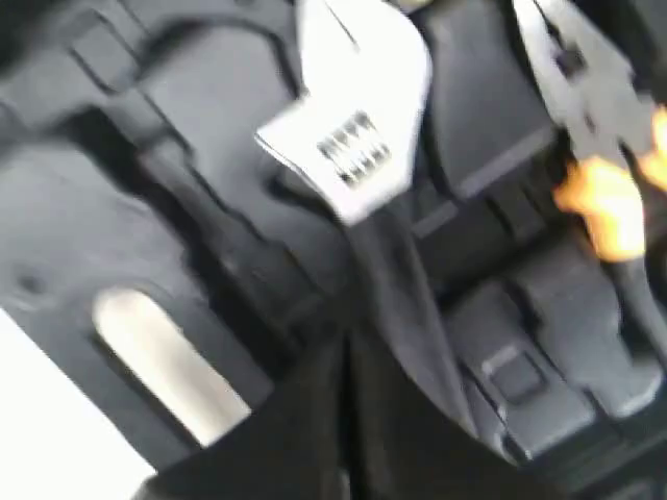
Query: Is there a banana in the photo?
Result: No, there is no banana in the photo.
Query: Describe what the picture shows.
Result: A blurry close-up shows a black molded tool case holding an adjustable wrench, pliers with orange on the handles and a pale strip-shaped item, with dark gripper fingers at the bottom.
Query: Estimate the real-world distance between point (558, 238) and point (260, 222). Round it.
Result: It's about 9 centimetres.
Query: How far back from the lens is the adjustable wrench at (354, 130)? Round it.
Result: 14 centimetres or so.
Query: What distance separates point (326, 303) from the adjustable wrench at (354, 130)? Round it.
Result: About 6 centimetres.
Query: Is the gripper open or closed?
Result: The gripper looks closed, with its dark fingers together at the bottom of the picture.
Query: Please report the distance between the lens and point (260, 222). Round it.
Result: Maybe 15 centimetres.
